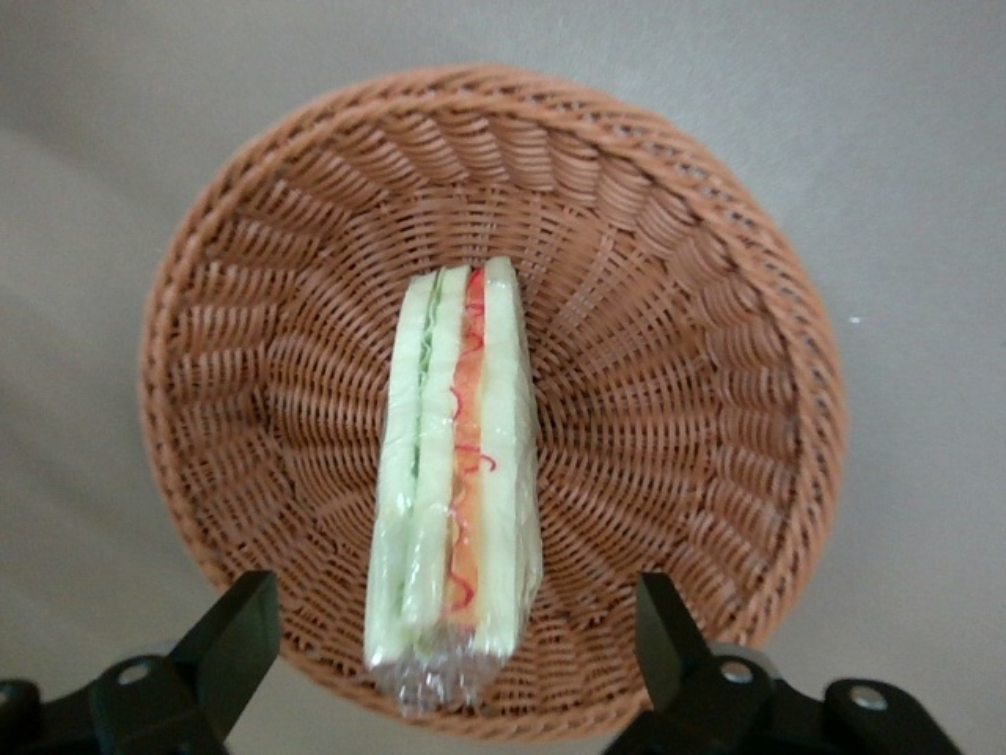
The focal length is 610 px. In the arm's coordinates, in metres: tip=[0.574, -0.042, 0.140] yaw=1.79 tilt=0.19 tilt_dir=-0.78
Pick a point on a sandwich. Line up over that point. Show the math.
Sandwich: pixel (458, 489)
Going straight down, the gripper lands at: (487, 517)
Offset right in the picture ~ -0.011 m
Offset up in the picture ~ 0.007 m
Picture right, in the arm's axes = (cos(yaw), sin(yaw)) = (cos(1.79), sin(1.79)) = (-0.217, 0.976)
Picture up, in the arm's axes = (-sin(yaw), cos(yaw)) = (-0.976, -0.217)
Move = offset right * picture right + offset up * picture up = -0.011 * (-0.217, 0.976) + 0.007 * (-0.976, -0.217) = (-0.004, -0.012) m
Target = tip + move = (0.574, -0.042) + (-0.004, -0.012) = (0.570, -0.054) m
Distance to move = sqrt((-0.004)**2 + (-0.012)**2) = 0.013 m
Already lined up (within 0.02 m)? 0.013 < 0.02, so yes
